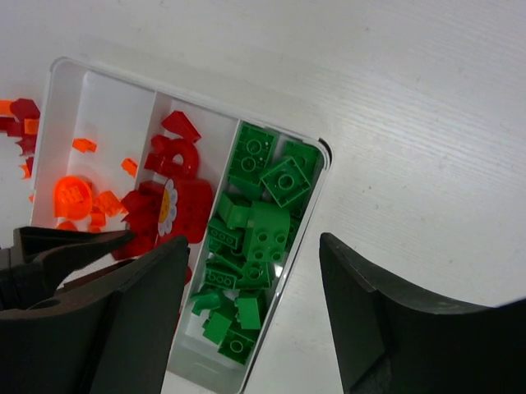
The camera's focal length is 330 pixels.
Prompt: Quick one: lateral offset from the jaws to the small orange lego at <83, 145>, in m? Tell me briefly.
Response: Probably 0.177 m left.

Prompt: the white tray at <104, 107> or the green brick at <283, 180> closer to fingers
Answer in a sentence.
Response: The green brick is nearer.

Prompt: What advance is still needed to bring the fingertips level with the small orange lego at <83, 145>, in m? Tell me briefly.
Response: 0.170 m along the approach axis.

